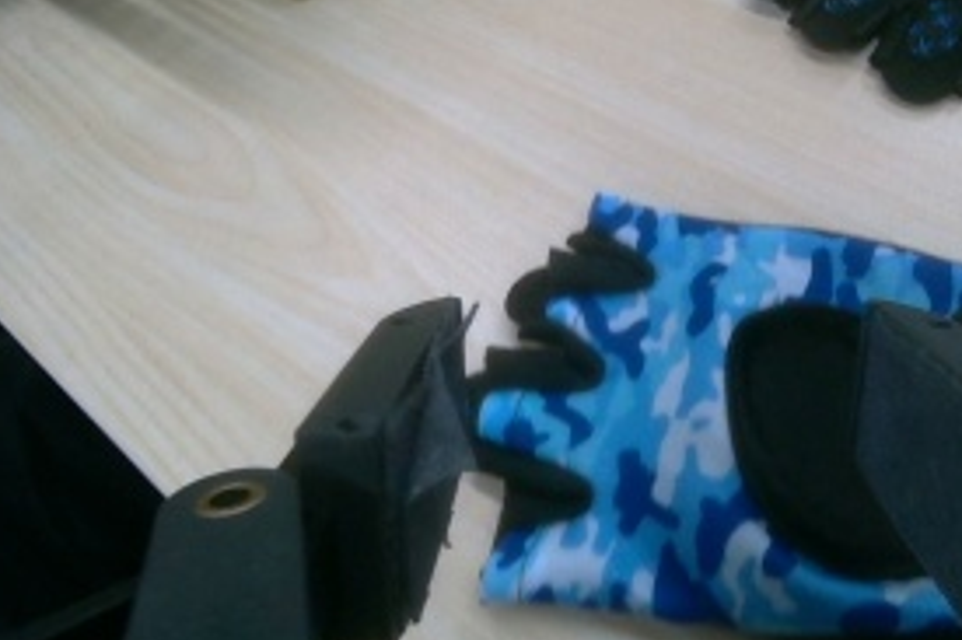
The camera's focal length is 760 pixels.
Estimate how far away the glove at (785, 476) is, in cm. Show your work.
Physical span ≈ 7.7 cm
Endpoints: (767, 629), (814, 233)
Span in the image = sqrt((814 - 767)^2 + (629 - 233)^2) = 399 px
Depth = focal length * physical span / span in the image = 760 * 7.7 / 399 = 14.7 cm
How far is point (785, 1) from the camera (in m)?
0.215
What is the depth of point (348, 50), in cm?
22.9
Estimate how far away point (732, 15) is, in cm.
21.8
